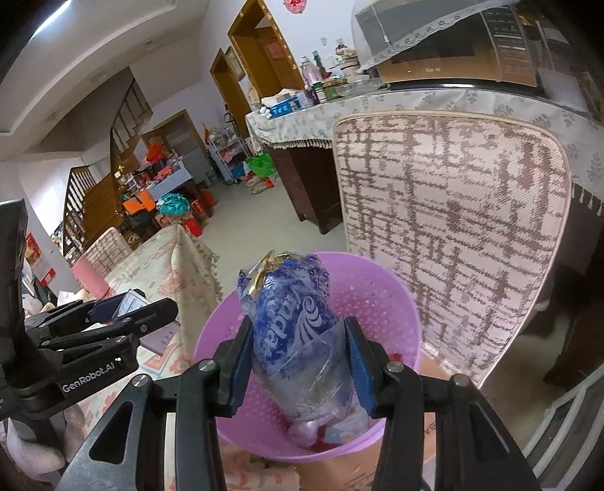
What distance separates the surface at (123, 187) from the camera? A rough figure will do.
2.30 m
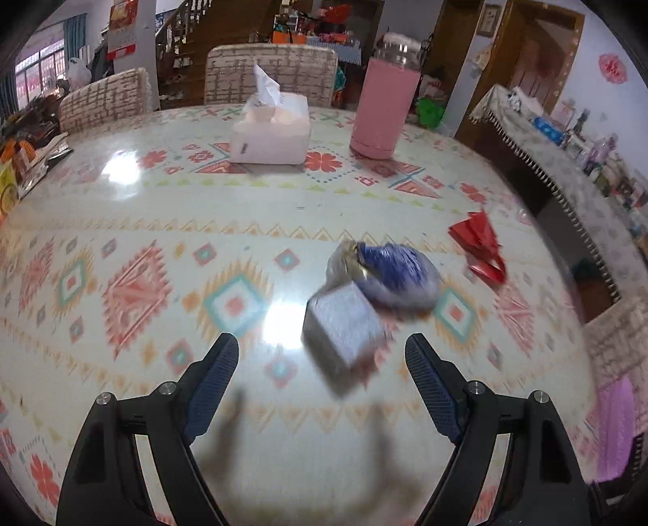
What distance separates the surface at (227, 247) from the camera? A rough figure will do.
0.20 m
